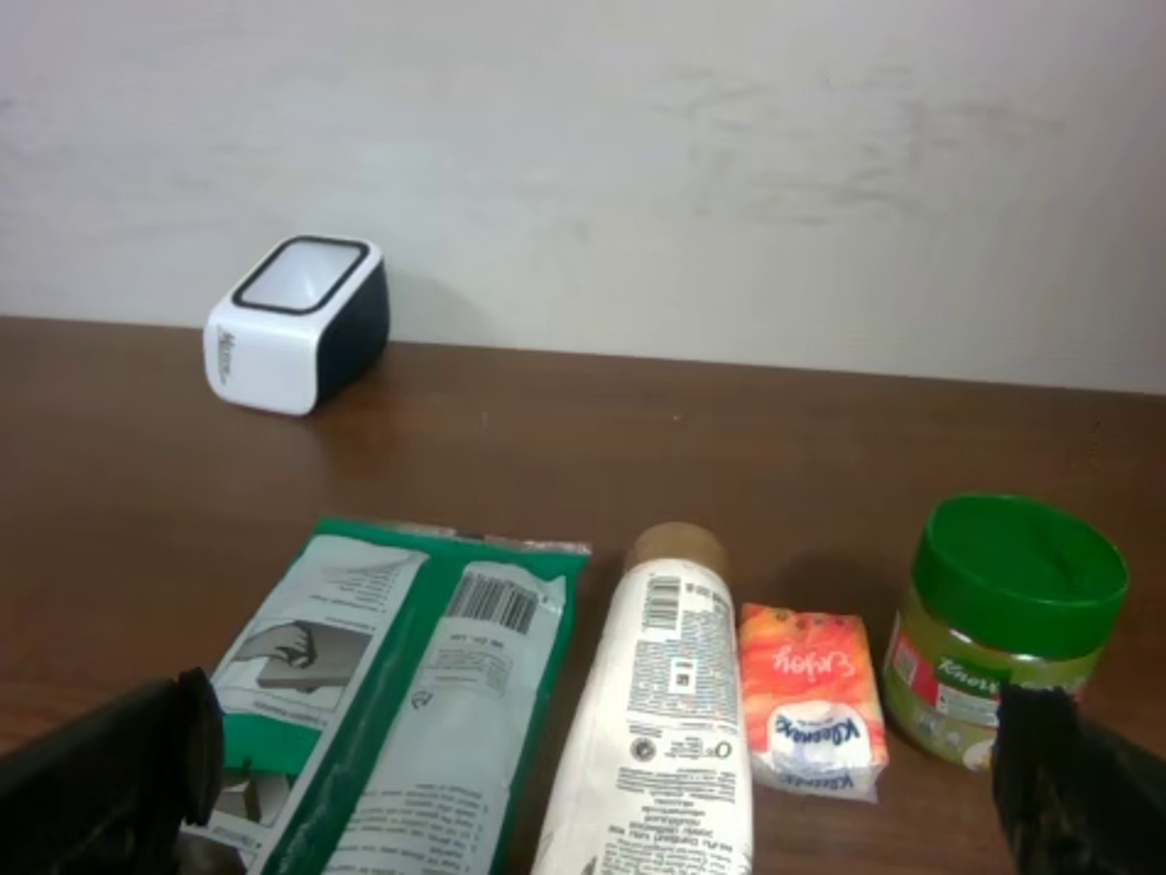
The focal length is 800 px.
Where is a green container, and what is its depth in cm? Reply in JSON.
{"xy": [1012, 604], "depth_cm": 25.7}
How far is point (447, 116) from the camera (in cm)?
56.8
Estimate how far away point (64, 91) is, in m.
0.594
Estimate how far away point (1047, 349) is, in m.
0.594
